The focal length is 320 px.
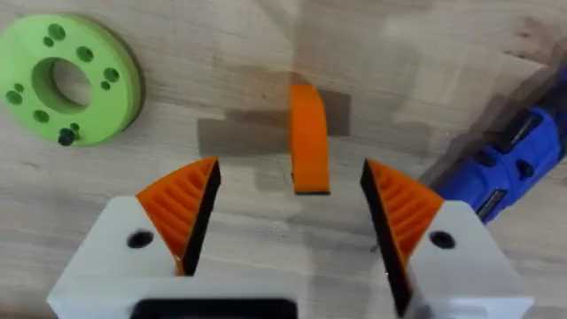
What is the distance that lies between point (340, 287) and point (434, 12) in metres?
0.270

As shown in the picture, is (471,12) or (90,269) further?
(471,12)

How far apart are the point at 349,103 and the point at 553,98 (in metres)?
0.157

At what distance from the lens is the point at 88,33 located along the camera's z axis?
0.681 ft

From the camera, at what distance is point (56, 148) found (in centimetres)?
25.8

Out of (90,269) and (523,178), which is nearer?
(90,269)

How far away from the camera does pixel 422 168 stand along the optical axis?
0.941 feet

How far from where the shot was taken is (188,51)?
0.767 ft

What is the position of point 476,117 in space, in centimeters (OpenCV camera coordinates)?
(15.7, -3.1, 27.0)

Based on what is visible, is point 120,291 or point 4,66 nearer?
point 120,291

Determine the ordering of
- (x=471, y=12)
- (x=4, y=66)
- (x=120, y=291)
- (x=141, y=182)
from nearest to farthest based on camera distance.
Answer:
(x=120, y=291) → (x=4, y=66) → (x=471, y=12) → (x=141, y=182)

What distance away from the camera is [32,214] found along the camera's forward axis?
28.2 centimetres

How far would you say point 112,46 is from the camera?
21.4 cm

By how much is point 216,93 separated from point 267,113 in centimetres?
4.2

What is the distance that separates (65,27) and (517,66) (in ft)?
1.067

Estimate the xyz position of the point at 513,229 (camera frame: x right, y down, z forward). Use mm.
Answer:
(225, 74, 322)

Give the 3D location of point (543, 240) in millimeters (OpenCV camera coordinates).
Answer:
(262, 88, 331)

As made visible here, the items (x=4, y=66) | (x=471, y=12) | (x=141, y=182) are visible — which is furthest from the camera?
(x=141, y=182)

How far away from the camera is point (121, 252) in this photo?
11.7 cm

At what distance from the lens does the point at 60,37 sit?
0.210 m

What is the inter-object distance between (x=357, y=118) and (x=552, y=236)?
25.0 centimetres

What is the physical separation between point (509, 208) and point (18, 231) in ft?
1.493

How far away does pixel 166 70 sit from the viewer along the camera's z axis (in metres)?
0.238
